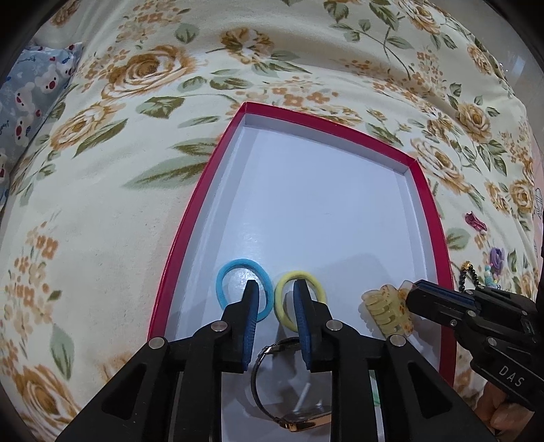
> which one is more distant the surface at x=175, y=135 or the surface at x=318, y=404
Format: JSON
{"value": "surface at x=175, y=135"}
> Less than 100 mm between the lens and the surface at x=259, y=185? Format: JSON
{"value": false}
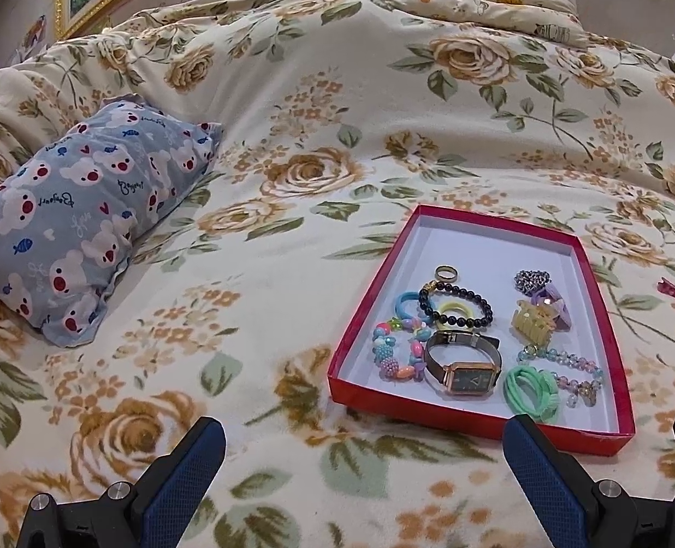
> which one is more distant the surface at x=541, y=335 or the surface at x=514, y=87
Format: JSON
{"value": "surface at x=514, y=87"}
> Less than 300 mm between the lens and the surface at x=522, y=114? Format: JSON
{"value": false}
